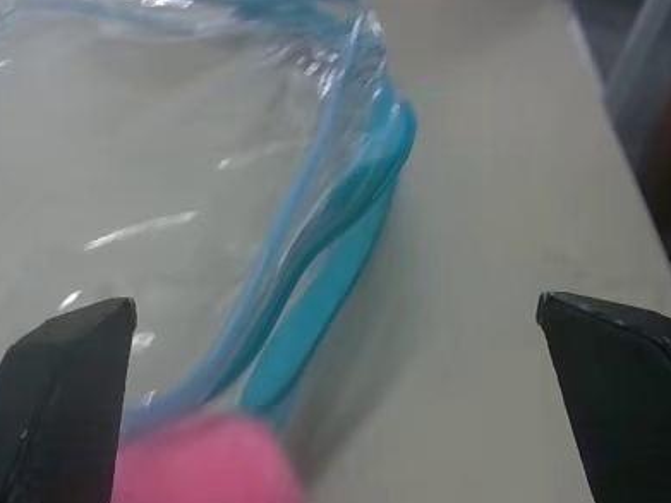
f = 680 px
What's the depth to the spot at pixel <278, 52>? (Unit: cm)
28.5
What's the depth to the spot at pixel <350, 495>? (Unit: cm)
14.7
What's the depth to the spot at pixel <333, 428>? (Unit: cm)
16.2
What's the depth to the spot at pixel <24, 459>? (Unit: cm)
5.9
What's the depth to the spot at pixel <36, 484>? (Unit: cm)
6.1
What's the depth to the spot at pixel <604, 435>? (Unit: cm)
8.6
